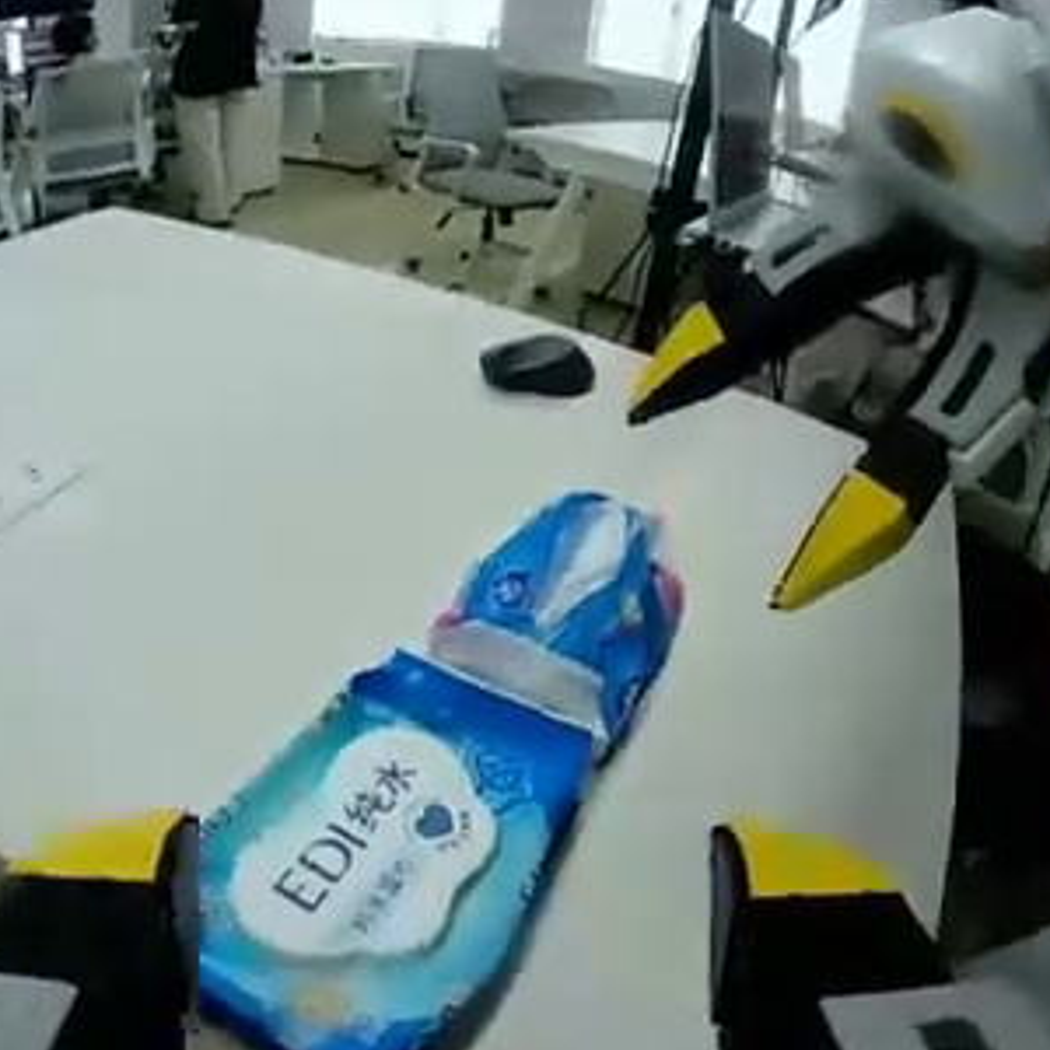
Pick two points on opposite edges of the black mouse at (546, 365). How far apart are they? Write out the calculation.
Actual span ~ 9.8 cm
Edges: (481, 365), (593, 365)
Span in pixels = 593 - 481 = 112 px
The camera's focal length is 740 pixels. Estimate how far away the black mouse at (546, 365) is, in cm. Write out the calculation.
Distance = focal length * actual span / span in pixels = 740 * 9.8 / 112 = 64.8 cm
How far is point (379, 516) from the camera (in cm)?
45.8
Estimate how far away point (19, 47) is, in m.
2.456
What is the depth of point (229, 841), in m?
0.236
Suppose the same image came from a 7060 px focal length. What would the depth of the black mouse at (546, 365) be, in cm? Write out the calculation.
Distance = focal length * actual span / span in pixels = 7060 * 9.8 / 112 = 617.8 cm
